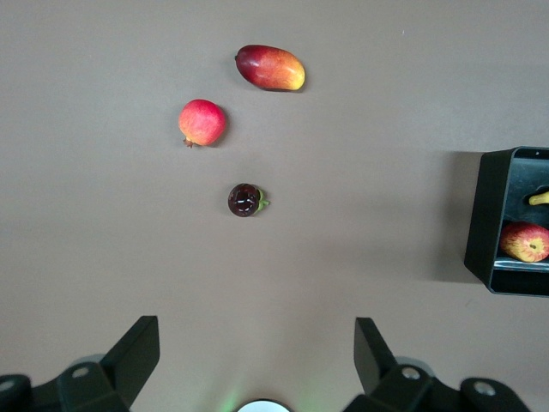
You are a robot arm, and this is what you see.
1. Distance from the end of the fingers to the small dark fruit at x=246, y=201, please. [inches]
Approximately 17.4in
